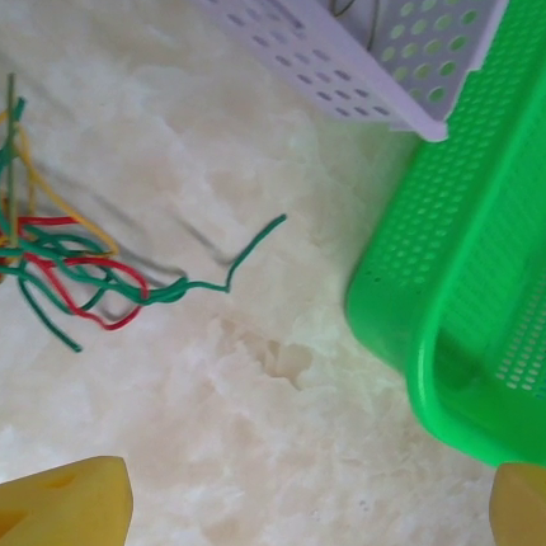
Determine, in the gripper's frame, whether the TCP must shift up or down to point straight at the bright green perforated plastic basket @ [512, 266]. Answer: down
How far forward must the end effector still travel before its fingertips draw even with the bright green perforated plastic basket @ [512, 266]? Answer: ~35.0 centimetres
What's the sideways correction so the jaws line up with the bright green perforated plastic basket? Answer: right by 18.1 centimetres
